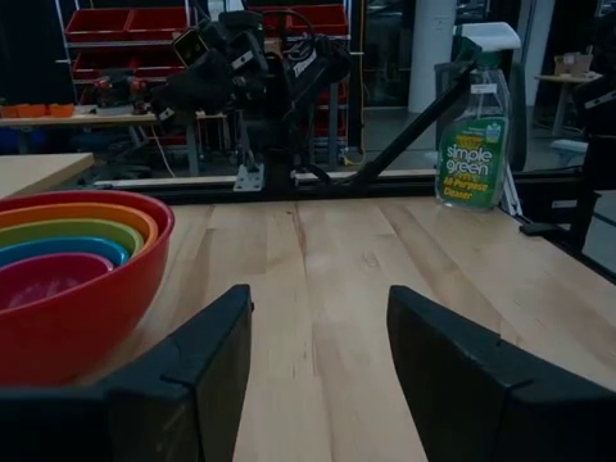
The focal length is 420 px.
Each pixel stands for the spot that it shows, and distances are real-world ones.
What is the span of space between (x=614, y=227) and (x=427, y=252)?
2788mm

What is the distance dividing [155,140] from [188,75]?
3.435 m

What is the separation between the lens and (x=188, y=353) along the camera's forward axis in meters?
0.067

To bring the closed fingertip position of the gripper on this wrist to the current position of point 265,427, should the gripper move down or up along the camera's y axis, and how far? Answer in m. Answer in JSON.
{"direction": "down", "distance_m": 0.121}

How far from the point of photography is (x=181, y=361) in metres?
0.064

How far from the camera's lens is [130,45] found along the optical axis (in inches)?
175.32

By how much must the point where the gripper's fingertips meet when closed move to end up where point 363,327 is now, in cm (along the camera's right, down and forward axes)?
(4.8, 7.3, 29.3)

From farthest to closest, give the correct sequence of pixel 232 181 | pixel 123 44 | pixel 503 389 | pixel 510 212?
pixel 123 44 > pixel 232 181 > pixel 510 212 > pixel 503 389

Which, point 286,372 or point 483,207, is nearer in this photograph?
point 286,372

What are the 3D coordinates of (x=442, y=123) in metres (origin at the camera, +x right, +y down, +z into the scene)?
(0.247, -0.199, 0.782)

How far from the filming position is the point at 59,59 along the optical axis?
15.240 feet

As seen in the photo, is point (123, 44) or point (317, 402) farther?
point (123, 44)

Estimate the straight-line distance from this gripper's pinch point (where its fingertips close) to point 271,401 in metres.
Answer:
0.236

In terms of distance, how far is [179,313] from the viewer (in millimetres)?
427

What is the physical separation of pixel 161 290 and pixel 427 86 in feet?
17.818

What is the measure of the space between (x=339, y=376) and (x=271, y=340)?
76 mm

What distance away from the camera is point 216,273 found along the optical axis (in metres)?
0.507

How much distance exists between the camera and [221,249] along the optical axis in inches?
22.49

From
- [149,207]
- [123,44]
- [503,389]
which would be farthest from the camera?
[123,44]

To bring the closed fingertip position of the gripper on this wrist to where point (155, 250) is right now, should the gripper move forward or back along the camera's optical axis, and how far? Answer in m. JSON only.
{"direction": "forward", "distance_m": 0.205}

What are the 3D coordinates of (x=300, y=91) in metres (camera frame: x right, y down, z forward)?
(-0.013, -0.237, 0.711)

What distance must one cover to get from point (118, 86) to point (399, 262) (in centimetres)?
322.2

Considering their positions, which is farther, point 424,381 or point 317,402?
point 317,402

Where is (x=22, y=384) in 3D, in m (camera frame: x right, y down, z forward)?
(-0.195, 0.105, 0.271)

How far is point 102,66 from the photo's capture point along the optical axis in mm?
4617

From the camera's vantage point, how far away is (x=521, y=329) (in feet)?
1.300

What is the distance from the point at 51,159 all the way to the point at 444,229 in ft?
2.951
